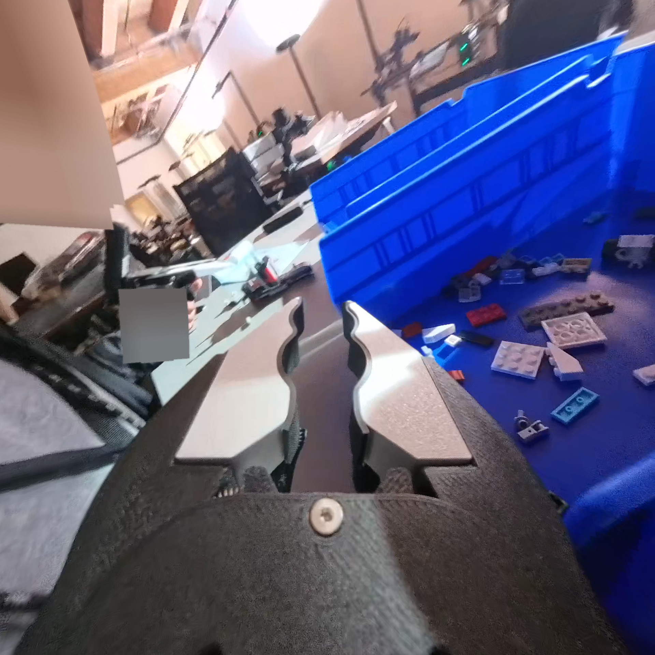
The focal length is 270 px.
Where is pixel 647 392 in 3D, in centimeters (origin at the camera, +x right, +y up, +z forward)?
(16.1, -3.3, 13.9)

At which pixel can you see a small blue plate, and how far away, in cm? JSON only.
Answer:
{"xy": [575, 405], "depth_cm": 14.8}

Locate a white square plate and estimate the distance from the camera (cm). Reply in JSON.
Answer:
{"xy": [518, 359], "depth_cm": 17.7}

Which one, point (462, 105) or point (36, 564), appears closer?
point (36, 564)

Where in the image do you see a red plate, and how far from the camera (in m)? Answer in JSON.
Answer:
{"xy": [485, 315], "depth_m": 0.213}

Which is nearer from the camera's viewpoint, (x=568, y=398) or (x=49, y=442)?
(x=568, y=398)

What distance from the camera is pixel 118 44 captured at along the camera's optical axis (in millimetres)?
4348

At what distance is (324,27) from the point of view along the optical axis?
3.50 m

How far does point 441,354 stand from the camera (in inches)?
8.34

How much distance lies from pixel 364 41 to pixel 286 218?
4.13 meters

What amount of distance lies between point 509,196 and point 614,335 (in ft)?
0.46

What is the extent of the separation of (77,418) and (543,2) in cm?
269.9

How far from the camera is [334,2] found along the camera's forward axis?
10.706 feet

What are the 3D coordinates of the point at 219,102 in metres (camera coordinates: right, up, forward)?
(-1.731, 3.607, 4.405)

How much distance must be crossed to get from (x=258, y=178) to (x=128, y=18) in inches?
203.32

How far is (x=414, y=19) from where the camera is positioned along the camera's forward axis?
2.58 meters

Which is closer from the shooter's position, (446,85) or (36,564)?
(36,564)

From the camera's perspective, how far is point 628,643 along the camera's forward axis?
0.09 metres

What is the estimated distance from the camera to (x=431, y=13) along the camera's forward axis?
2.50m

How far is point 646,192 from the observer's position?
0.23 m
